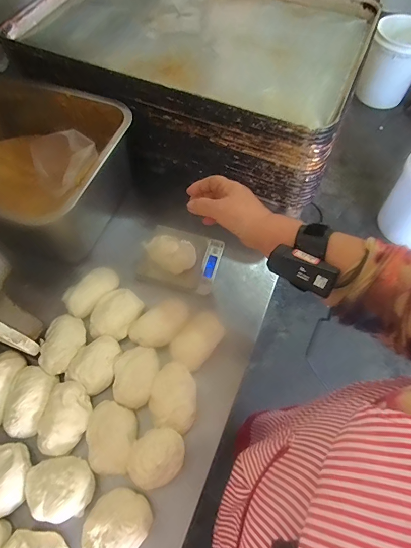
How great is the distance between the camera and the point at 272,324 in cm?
132.8

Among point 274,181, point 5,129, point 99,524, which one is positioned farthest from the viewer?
point 5,129

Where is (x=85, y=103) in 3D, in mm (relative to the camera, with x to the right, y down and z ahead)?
(-200, -284, 576)

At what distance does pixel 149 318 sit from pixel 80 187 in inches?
8.13

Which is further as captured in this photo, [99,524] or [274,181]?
[274,181]

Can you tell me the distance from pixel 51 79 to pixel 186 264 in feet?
1.360

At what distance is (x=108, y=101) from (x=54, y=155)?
0.187m

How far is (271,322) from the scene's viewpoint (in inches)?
52.32

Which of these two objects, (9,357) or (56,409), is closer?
(56,409)

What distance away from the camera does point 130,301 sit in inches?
21.08

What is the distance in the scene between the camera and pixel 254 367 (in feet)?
4.271

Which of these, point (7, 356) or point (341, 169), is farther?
point (341, 169)

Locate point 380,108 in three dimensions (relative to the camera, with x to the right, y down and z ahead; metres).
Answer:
(1.002, -0.951, 1.997)

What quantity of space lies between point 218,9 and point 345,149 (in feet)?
4.364

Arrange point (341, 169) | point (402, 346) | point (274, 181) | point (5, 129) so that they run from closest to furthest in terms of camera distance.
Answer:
point (402, 346), point (274, 181), point (5, 129), point (341, 169)

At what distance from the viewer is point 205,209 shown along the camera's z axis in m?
0.442

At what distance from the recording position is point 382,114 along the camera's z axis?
6.475 feet

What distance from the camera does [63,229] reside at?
51.3 centimetres

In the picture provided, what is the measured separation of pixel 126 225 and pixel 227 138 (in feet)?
0.767

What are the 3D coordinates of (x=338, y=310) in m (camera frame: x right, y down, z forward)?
(0.147, 0.040, 0.395)

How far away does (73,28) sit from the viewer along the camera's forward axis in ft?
2.117

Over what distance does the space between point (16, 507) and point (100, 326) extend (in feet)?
0.745

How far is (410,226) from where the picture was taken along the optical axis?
59.17 inches
